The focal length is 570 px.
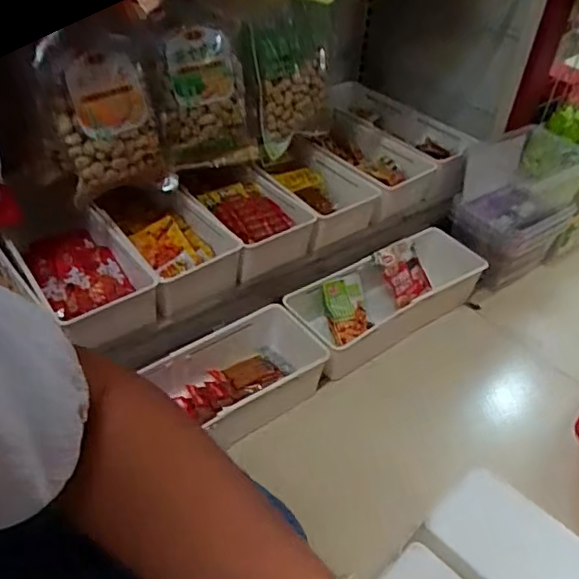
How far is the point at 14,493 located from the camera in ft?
0.810

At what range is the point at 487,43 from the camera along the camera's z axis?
113.3 cm

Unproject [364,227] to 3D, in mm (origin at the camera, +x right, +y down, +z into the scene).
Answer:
(131, -108, 989)

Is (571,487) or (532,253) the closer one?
(571,487)

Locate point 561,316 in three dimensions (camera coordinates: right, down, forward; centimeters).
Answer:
(53.0, 5.2, 110.1)

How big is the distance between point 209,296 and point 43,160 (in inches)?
11.35

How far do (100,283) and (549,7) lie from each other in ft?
2.950

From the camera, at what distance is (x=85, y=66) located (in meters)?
0.642

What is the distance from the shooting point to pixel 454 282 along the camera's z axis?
1.003 meters

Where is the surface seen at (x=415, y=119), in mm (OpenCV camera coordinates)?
(272, -365, 1216)

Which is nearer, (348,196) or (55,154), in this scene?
(55,154)

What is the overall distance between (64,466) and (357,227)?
770 mm

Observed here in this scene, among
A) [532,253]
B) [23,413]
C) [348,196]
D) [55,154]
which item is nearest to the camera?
[23,413]

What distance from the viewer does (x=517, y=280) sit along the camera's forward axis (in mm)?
1138

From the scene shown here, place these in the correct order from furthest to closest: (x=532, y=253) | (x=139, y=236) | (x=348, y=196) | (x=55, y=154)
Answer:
(x=532, y=253)
(x=348, y=196)
(x=139, y=236)
(x=55, y=154)

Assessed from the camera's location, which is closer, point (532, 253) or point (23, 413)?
point (23, 413)

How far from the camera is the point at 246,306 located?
0.877 m

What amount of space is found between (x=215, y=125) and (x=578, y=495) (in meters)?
0.780

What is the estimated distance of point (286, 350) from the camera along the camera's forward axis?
2.991 ft

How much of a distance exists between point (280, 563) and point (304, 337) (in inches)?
24.40

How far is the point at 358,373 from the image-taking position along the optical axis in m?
0.952

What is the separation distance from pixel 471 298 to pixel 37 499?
0.952 meters

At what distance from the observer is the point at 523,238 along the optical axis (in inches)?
41.68
